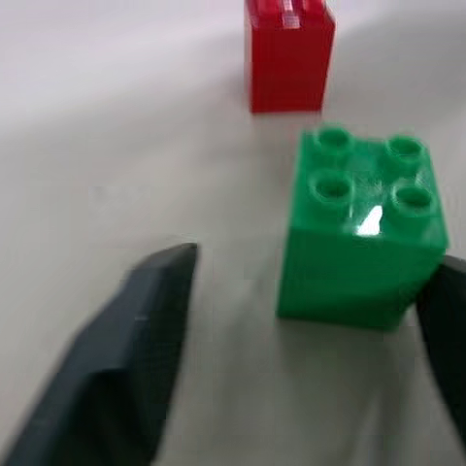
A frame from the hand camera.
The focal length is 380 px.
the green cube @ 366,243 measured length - 4.9cm
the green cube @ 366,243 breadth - 3.2cm
